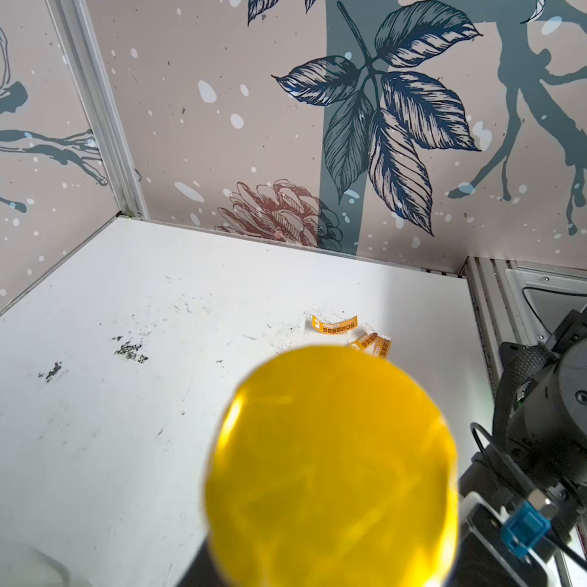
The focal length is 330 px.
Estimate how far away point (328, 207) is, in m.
0.64
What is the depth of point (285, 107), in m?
0.54
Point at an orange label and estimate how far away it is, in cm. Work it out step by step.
Position in the image: (329, 328)
Endpoints: (312, 324), (357, 325)
Apparent size = sqrt((357 - 312)^2 + (325 - 324)^2) = 45 px
Actual size ≈ 6.8 cm
Distance = focal length * actual size / apparent size = 330 * 6.8 / 45 = 49.9 cm
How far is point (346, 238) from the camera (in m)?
0.69
